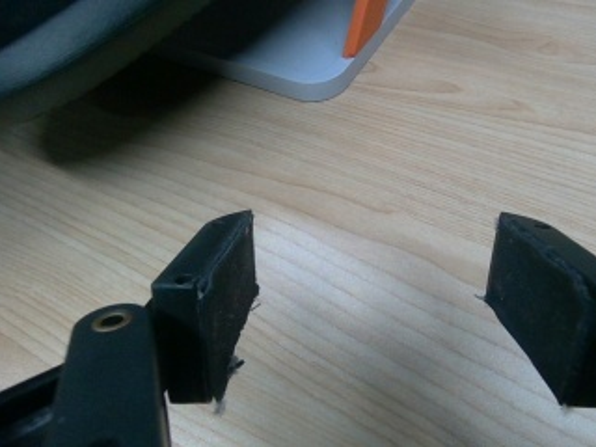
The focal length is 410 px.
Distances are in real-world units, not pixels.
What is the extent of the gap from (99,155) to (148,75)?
67 millimetres

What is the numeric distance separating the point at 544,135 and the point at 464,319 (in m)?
0.112

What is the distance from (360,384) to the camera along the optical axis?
0.139 m

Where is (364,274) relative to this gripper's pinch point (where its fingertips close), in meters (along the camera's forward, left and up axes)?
(0.051, -0.008, -0.014)

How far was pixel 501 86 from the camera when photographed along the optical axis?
216 mm

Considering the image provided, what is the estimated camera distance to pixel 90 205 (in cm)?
20.0

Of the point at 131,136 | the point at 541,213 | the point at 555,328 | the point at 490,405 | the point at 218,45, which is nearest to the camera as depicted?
the point at 555,328

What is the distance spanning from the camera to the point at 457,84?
220 millimetres

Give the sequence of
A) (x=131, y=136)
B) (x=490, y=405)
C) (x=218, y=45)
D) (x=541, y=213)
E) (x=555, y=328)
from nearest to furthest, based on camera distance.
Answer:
(x=555, y=328)
(x=490, y=405)
(x=541, y=213)
(x=131, y=136)
(x=218, y=45)

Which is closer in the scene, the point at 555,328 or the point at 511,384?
the point at 555,328

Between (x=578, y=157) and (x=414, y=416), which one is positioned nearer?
(x=414, y=416)

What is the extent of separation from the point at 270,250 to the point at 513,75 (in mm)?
171

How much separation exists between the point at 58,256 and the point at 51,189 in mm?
43

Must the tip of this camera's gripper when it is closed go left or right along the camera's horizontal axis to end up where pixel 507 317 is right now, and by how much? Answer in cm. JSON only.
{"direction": "right", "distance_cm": 3.0}

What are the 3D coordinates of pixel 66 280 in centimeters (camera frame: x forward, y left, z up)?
(17.8, 9.6, -2.4)

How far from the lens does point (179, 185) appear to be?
201 millimetres

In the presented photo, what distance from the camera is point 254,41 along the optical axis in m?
0.246

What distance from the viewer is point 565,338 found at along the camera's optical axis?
0.069 m

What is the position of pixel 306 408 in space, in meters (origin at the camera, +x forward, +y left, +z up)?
(0.137, -0.003, -0.063)

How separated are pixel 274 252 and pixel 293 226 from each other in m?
0.015

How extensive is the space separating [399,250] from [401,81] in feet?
0.368

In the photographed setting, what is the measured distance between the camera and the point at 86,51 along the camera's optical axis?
0.481ft

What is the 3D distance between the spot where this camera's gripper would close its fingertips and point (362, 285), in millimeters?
52

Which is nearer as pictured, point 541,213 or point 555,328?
point 555,328

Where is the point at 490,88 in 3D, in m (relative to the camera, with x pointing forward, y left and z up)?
(0.216, -0.107, 0.075)

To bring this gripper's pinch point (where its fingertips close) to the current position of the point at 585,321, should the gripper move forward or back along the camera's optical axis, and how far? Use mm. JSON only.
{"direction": "back", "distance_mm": 47}

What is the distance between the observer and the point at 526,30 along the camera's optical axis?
0.242 meters
